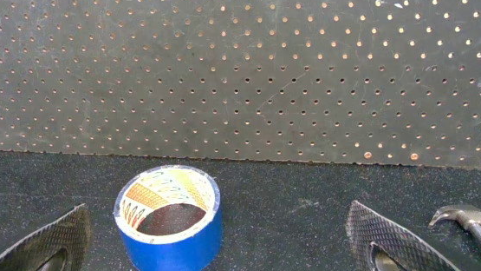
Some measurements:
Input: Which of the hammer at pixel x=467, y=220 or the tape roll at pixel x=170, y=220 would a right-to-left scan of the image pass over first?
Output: The hammer.
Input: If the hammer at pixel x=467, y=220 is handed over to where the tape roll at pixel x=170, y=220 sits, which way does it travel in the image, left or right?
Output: Left.
